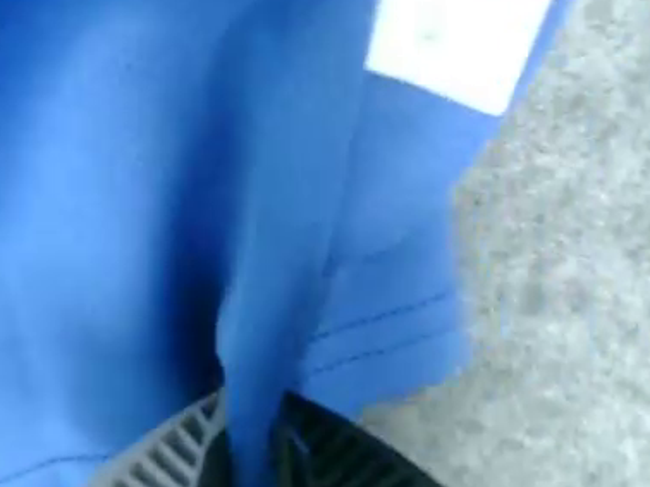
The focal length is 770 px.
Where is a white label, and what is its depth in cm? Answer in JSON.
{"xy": [461, 23], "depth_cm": 14.5}
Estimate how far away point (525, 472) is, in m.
0.158
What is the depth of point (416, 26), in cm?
14.5
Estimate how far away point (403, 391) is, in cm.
15.3
